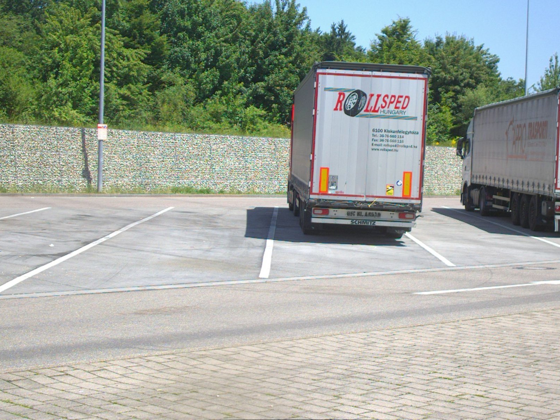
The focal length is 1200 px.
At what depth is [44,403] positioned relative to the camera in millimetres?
7412

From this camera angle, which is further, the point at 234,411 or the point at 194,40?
the point at 194,40

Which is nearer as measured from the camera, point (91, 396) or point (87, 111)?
point (91, 396)

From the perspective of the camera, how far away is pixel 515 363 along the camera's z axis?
9.42m

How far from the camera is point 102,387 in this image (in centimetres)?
805

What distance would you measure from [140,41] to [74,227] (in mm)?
28266

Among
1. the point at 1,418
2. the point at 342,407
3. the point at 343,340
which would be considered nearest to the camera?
the point at 1,418

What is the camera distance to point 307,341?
10.2 meters

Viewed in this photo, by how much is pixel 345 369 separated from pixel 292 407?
4.89 ft

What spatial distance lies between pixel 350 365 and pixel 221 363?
100 cm

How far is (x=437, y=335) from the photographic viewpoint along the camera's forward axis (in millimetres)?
10839

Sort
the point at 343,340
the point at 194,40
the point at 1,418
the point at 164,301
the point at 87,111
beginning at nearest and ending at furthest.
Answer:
the point at 1,418 → the point at 343,340 → the point at 164,301 → the point at 87,111 → the point at 194,40

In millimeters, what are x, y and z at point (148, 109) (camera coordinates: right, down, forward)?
(-5736, -4349, 52195)

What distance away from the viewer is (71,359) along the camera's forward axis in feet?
32.3

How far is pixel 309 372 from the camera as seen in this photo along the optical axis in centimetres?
878

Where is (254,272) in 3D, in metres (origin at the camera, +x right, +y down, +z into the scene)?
(-0.43, 1.02, 19.84)

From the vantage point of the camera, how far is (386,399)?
25.6 ft

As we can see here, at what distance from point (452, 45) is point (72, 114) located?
103 feet

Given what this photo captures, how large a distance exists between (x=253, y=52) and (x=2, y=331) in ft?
156

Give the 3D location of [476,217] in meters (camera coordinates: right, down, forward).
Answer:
(6.64, 0.24, 40.42)

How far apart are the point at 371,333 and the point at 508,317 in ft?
7.09

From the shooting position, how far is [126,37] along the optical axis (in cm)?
5286

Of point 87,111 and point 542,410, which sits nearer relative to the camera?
point 542,410
